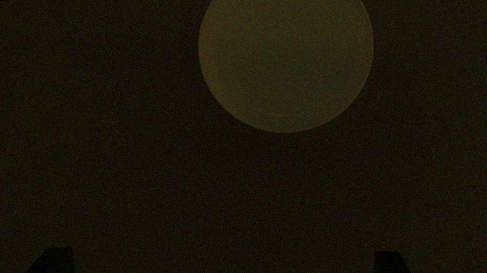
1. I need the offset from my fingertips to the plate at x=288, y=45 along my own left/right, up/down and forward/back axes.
The move is 4 cm to the right, 5 cm up and 40 cm forward.
